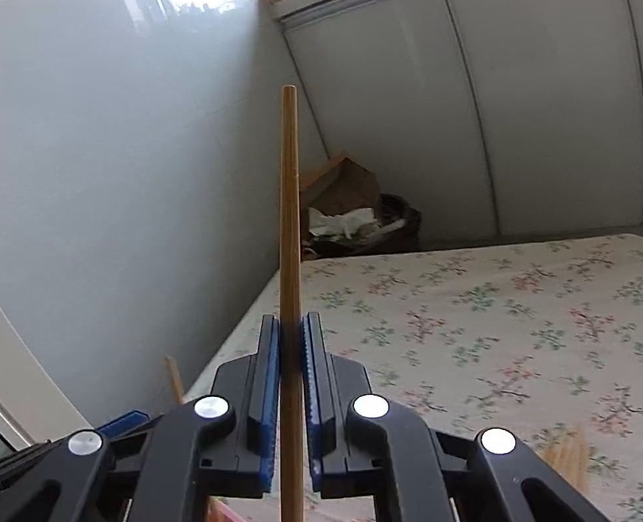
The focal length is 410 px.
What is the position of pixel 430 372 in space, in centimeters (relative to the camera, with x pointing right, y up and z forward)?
(11.6, -11.9, 41.4)

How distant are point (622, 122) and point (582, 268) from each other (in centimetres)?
50.6

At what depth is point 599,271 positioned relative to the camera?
42.1 centimetres

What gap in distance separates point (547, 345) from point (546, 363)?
0.026m

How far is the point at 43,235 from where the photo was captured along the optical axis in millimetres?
424

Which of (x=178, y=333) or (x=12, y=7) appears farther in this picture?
(x=178, y=333)

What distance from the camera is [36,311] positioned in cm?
41.2

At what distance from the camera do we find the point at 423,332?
1.532 ft

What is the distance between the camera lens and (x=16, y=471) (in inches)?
5.96

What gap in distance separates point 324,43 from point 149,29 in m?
0.447

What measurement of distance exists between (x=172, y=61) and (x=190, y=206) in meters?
0.255

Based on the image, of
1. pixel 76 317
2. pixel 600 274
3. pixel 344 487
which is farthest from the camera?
pixel 76 317

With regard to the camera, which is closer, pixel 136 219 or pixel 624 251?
pixel 624 251

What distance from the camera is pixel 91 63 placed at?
1.534 feet

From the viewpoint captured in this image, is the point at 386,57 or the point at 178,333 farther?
the point at 386,57

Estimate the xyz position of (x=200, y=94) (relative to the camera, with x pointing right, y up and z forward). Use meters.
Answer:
(-0.215, 0.295, 0.662)

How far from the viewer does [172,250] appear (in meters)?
0.614

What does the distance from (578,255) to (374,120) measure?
0.611m

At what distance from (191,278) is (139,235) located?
0.123 m

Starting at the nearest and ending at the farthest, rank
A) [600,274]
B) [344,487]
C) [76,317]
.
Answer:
[344,487] < [600,274] < [76,317]

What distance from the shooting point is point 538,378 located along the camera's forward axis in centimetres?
35.1

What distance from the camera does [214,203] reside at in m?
0.694

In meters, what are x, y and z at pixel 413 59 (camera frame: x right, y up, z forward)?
(0.210, 0.437, 0.804)
